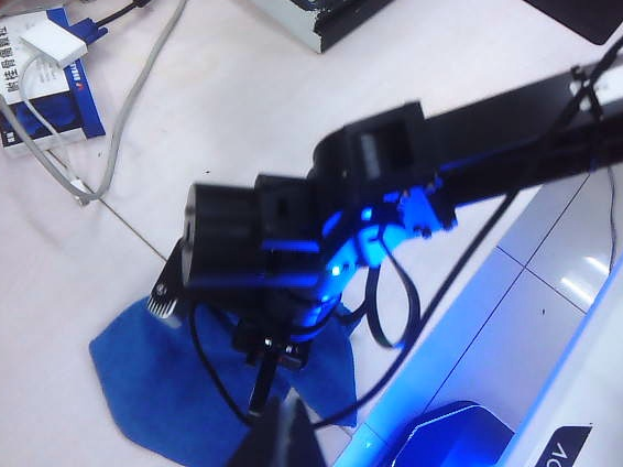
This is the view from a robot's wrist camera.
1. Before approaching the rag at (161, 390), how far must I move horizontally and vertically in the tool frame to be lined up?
left by 14.4 cm, then down by 27.3 cm
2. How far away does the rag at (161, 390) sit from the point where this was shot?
roughly 43.6 cm
